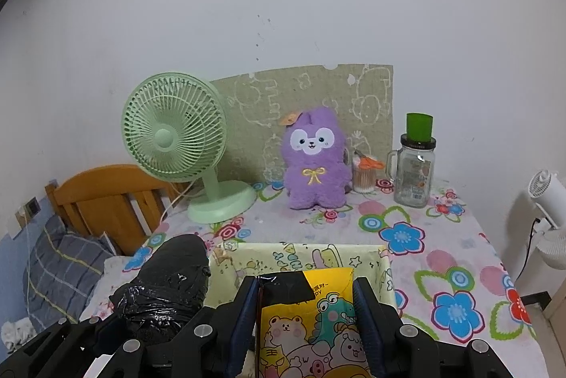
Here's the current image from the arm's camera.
[request] Estimate how far from the lens the green desk fan is.
[reply] about 35.0 cm
[request] nearer the camera? the yellow cartoon tissue pack or the purple plush toy
[reply] the yellow cartoon tissue pack
[request] Not the length, the width: how wide is the purple plush toy?
[reply] about 12.1 cm
[request] How far would I have to move to get from the purple plush toy at 317,175 to the yellow cartoon tissue pack at 312,370 in a straight line?
[reply] about 42.2 cm
